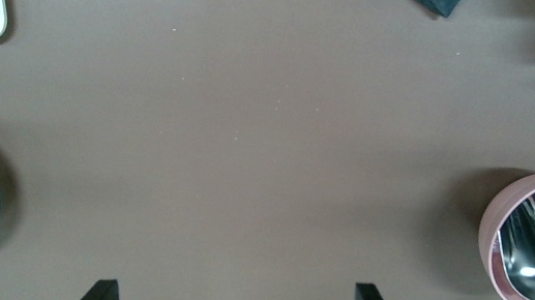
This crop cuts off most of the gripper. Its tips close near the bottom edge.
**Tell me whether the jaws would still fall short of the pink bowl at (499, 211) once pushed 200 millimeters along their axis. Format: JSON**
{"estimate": true}

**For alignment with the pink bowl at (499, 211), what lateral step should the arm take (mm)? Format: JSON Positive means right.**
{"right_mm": 301}

